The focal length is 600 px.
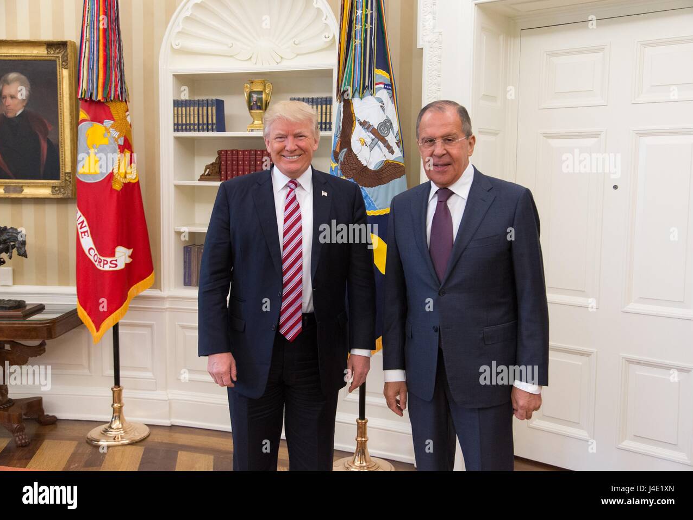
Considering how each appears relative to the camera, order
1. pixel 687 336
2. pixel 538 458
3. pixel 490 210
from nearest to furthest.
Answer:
pixel 490 210, pixel 687 336, pixel 538 458

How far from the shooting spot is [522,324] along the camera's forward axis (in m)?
1.87

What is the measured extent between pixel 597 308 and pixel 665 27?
1.37m

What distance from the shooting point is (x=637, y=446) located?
2964mm

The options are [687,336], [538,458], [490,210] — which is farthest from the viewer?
[538,458]

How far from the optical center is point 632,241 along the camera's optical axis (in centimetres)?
294

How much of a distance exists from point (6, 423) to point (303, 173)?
2.67 m

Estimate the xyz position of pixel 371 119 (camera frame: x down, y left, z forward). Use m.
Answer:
(-0.70, -0.12, 3.02)

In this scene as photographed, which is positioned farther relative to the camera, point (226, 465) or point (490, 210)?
point (226, 465)

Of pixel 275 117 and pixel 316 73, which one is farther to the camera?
pixel 316 73

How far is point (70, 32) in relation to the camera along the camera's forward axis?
386cm

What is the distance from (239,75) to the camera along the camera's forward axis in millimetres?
3840

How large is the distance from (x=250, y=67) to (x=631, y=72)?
212 cm

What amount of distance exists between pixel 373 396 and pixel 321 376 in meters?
1.61

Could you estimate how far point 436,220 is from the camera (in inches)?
76.4

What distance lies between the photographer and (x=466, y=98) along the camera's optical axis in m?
3.03

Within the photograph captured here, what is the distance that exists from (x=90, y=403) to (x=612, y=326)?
3262 millimetres

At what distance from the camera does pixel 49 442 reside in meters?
3.64

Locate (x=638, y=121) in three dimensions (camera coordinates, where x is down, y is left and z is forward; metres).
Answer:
(-0.66, -1.40, 2.89)

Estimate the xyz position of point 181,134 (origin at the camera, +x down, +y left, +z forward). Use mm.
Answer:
(-782, 1028, 3771)

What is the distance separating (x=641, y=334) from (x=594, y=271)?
376 millimetres

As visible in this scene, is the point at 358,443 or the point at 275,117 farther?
the point at 358,443

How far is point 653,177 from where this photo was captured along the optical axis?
2861 mm
